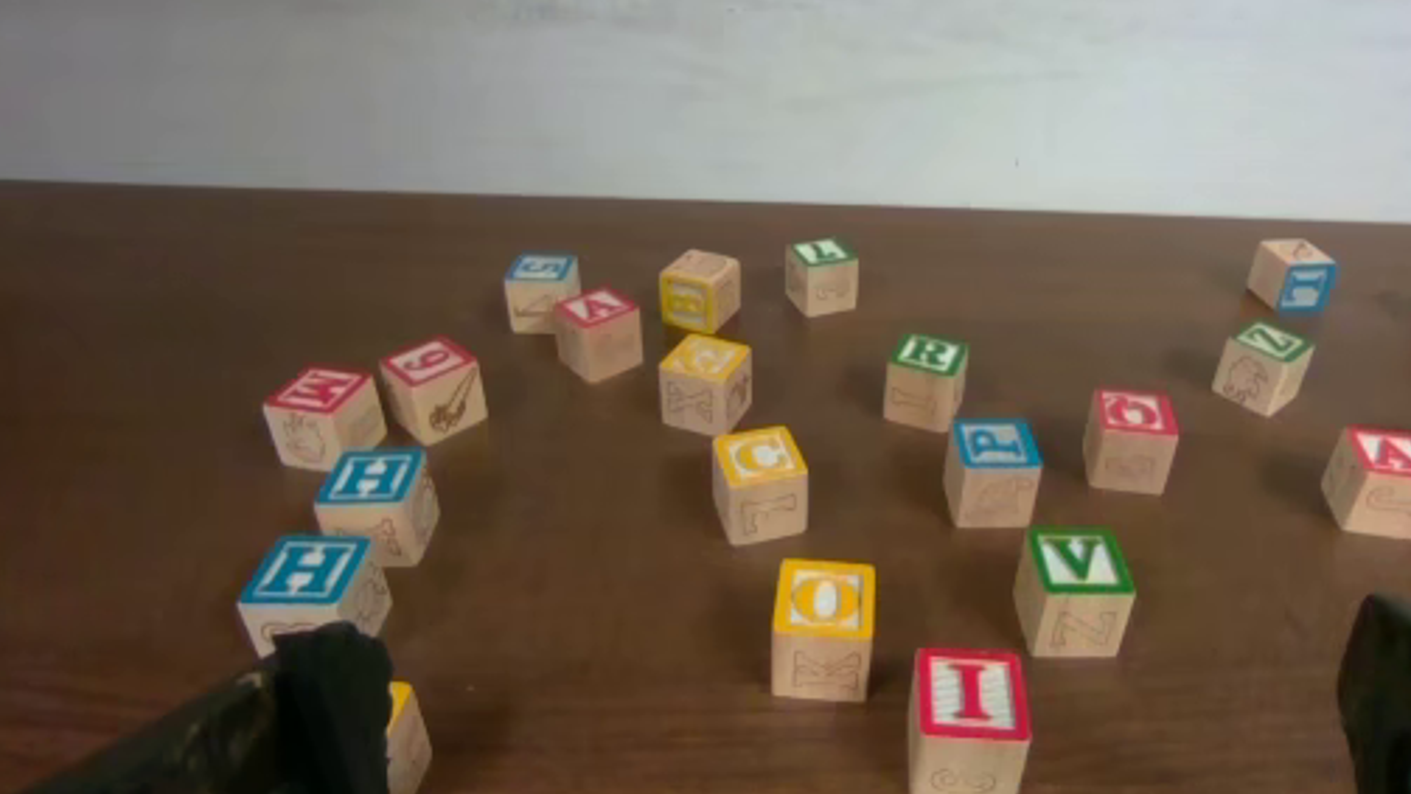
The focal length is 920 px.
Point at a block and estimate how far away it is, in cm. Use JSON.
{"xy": [969, 697], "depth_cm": 25.4}
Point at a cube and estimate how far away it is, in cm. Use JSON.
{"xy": [321, 413], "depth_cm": 36.1}
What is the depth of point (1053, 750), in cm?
27.8
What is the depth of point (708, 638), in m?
0.309
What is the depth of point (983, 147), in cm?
60.6
